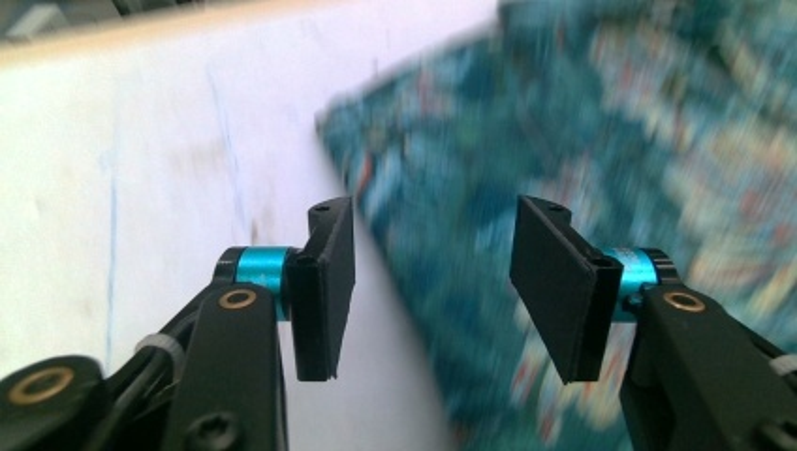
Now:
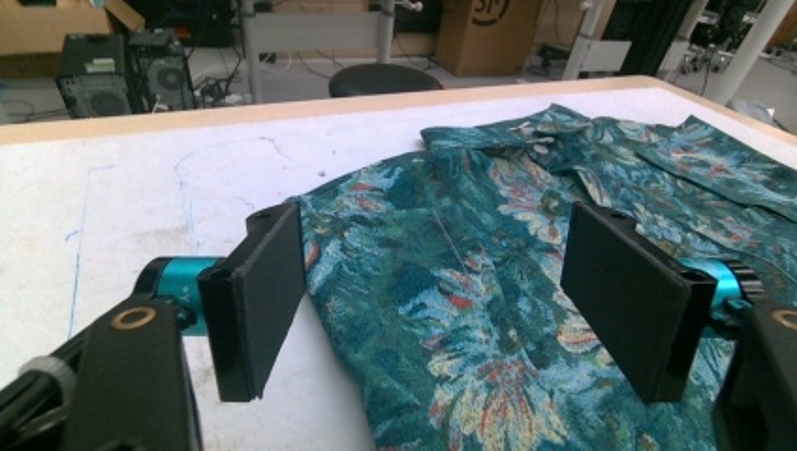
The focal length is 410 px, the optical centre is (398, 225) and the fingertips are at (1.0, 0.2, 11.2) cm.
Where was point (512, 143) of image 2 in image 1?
[621, 8]
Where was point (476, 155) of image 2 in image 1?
[572, 30]
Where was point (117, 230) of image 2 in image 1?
[151, 151]
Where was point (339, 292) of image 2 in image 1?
[400, 219]
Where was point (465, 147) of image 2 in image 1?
[557, 22]
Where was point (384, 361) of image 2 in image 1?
[457, 314]
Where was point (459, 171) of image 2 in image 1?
[549, 56]
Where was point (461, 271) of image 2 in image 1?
[557, 179]
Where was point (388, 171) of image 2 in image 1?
[457, 65]
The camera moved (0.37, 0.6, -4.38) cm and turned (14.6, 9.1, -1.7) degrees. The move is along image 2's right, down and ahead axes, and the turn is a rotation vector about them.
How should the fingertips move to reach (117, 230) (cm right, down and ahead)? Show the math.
In image 1: (151, 151)
Lens distortion: small
Corrected for the turn = (151, 151) rotated by (-14.6, -9.1, 1.7) degrees = (58, 245)
Parallax in x = 58 - 117 = -59 px
Pixels from centre = 58 - 398 = -340 px
Depth = (focal length * move right - pixels from centre * move ahead) / parallax = (410 * 0.37 - (-340) * (-4.38)) / (-59) = (151.7 - 1489.2) / (-59) = -1337.5 / (-59) = 22.7 cm
Right of the camera ≈ -15.8 cm
Down from the camera ≈ 0.3 cm
From the fingertips = (right, down, depth) - fingertips = (-15.8, 0.3, 22.7) - (1.0, 0.2, 11.2) = (-16.8, 0.1, 11.5) cm
If I closed now, would that point be between the fingertips? no
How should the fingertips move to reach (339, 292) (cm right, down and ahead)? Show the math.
In image 1: (400, 219)
Lens distortion: small
Corrected for the turn = (400, 219) rotated by (-14.6, -9.1, 1.7) degrees = (332, 325)
Parallax in y = 325 - 292 = 33 px
Pixels from centre = 325 - 225 = 100 px
Depth = (focal length * move down - pixels from centre * move ahead) / parallax = (410 * 0.6 - 100 * (-4.38)) / 33 = (246 - (-438)) / 33 = 684 / 33 = 20.7 cm
Right of the camera = (x - centre x) * depth / focal length = (339 - 398) * 20.7 / 410 = -3.0 cm
Down from the camera = (y - centre y) * depth / focal length = (292 - 225) * 20.7 / 410 = 3.4 cm
From the fingertips = (right, down, depth) - fingertips = (-3.0, 3.4, 20.7) - (1.0, 0.2, 11.2) = (-4.0, 3.2, 9.5) cm
If I closed now, would that point be between the fingertips? no
